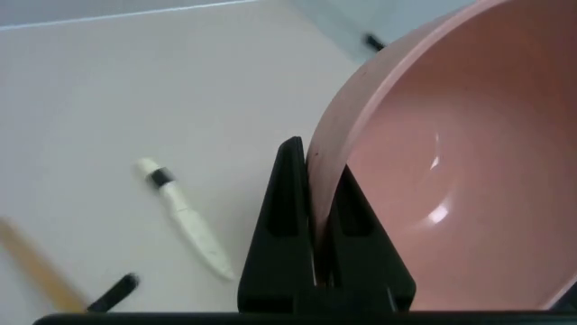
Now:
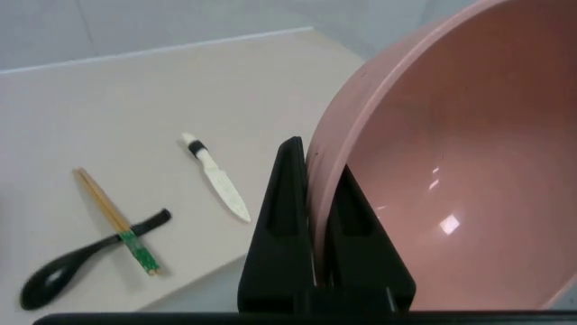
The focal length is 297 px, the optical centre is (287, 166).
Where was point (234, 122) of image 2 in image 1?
[203, 135]
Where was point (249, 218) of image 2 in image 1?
[232, 275]
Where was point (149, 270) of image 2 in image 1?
out of view
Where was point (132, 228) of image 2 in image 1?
[88, 310]
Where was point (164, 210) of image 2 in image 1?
[127, 278]
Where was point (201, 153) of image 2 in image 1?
[168, 186]
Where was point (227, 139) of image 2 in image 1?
[197, 161]
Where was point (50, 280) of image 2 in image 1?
out of view
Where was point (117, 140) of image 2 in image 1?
[50, 166]
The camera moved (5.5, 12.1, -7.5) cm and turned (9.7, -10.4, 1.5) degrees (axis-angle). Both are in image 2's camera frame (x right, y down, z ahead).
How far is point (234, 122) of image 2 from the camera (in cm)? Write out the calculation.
In image 1: (203, 135)
Lens distortion: small
Without the rotation = (203, 135) rotated by (-9.7, 10.4, -1.5) degrees = (259, 187)
Shift in y = 187 - 122 = 65 px
Pixels from centre = 187 - 166 = 21 px
Depth = (focal length × move down - pixels from centre × move ahead) / shift = (297 × 12.1 - 21 × (-7.5)) / 65 = (3593.7 - (-157.5)) / 65 = 3751.2 / 65 = 57.7 cm
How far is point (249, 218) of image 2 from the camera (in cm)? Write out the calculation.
In image 1: (232, 275)
Lens distortion: small
Without the rotation = (232, 275) rotated by (-9.7, 10.4, -1.5) degrees = (288, 335)
Shift in y = 335 - 218 = 117 px
Pixels from centre = 335 - 166 = 169 px
Depth = (focal length × move down - pixels from centre × move ahead) / shift = (297 × 12.1 - 169 × (-7.5)) / 117 = (3593.7 - (-1267.5)) / 117 = 4861.2 / 117 = 41.5 cm
